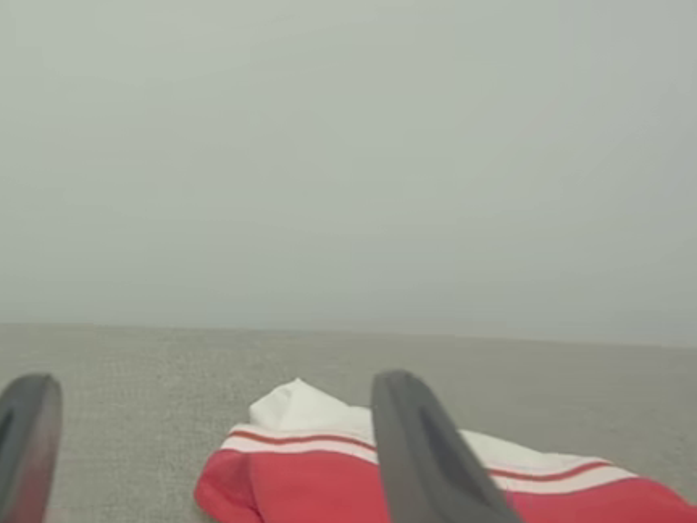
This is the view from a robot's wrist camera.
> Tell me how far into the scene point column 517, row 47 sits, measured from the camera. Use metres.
0.606
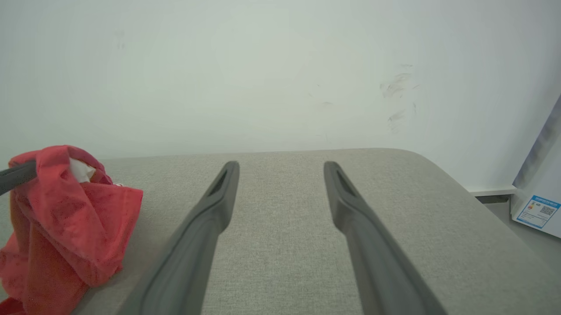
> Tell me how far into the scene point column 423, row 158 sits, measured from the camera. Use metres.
0.480
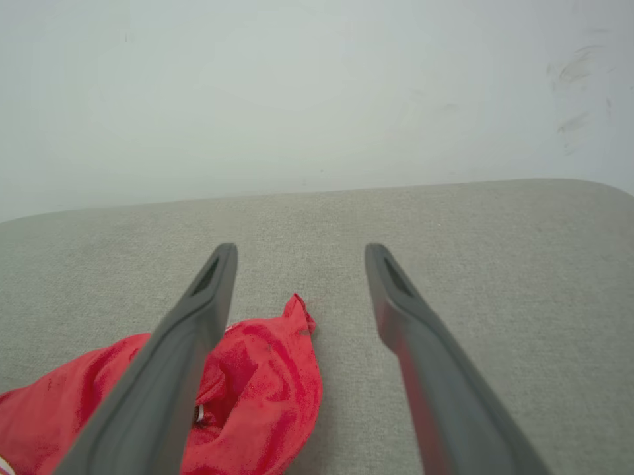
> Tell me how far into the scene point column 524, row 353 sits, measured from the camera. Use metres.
0.248
